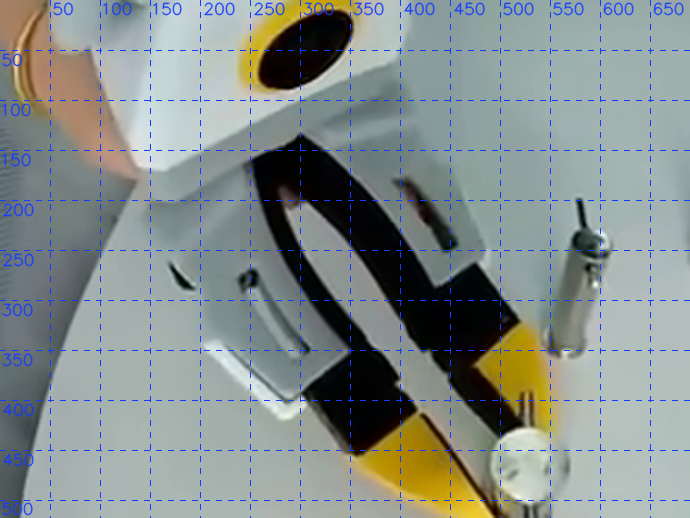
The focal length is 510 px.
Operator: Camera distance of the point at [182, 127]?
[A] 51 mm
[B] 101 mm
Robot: [B]
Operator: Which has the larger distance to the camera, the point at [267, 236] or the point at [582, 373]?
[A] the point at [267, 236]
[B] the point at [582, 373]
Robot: [B]
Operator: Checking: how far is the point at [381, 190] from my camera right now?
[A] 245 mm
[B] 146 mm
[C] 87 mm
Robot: [B]
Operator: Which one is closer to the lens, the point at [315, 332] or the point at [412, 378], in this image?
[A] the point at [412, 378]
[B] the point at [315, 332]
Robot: [B]
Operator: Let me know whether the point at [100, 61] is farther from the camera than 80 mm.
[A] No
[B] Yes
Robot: [B]
